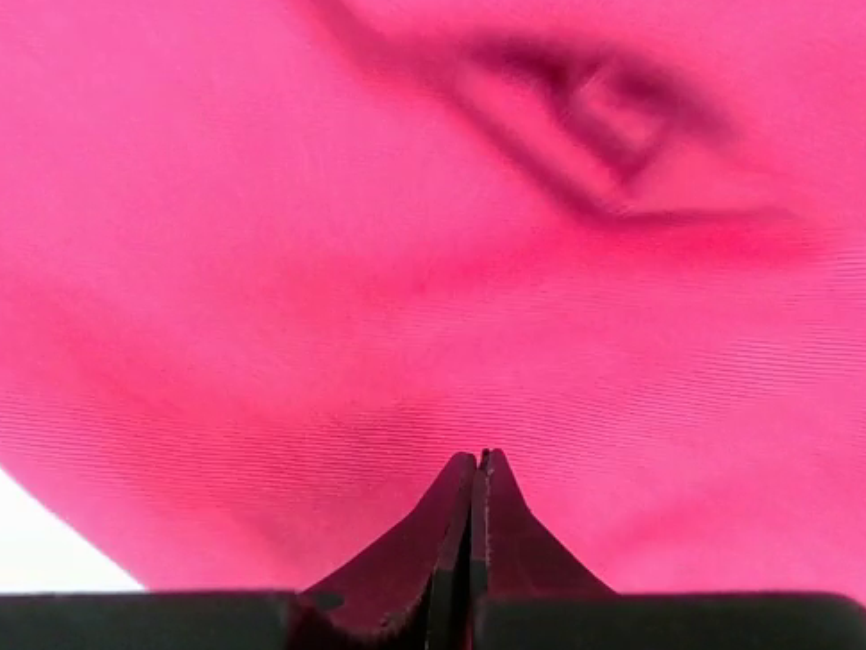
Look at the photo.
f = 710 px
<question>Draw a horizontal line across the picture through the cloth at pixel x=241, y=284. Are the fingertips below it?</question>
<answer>Yes.</answer>
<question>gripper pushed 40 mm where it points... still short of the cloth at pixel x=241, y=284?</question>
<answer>Yes.</answer>
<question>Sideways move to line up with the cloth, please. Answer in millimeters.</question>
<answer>Looks like 69 mm left.</answer>
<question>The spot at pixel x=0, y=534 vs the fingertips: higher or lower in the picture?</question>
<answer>The spot at pixel x=0, y=534 is lower in the picture.</answer>
